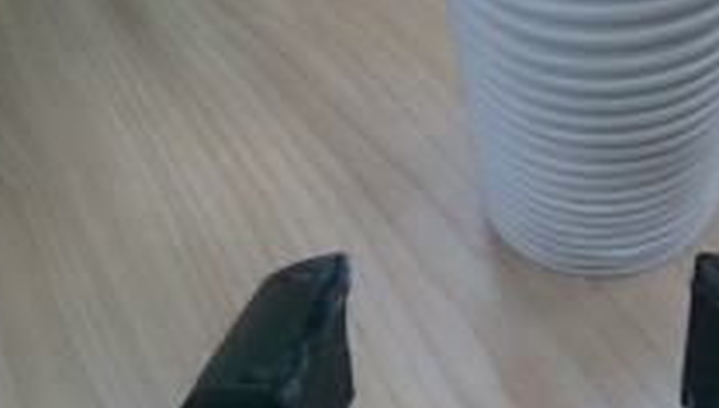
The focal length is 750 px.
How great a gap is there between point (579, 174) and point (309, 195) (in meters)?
0.10

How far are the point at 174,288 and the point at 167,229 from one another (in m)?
0.02

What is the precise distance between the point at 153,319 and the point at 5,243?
7.0 cm

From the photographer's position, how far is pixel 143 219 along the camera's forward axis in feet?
0.86

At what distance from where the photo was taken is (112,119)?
0.29 m

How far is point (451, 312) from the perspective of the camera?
0.698ft

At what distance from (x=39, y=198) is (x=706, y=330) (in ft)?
0.81

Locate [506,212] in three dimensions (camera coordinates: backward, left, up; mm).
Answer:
(-207, -41, -2)

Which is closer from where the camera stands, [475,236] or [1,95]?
[475,236]

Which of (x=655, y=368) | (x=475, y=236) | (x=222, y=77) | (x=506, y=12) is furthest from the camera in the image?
(x=222, y=77)

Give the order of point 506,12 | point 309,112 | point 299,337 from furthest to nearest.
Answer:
point 309,112 > point 506,12 > point 299,337

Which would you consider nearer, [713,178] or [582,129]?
[582,129]

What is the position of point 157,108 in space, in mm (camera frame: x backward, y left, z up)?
(-293, 73, 34)

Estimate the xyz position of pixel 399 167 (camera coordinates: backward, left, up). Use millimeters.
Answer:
(-249, -14, 12)

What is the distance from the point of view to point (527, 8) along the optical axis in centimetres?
14.1

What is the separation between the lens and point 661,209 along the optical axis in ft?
0.60

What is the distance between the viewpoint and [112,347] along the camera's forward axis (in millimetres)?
236

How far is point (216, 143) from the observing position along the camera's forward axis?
0.28 metres

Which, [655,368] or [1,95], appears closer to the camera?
[655,368]

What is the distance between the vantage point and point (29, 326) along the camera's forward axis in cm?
24.9

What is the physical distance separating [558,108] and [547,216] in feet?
0.14

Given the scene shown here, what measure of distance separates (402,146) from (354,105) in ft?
0.09

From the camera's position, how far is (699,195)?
0.19 metres
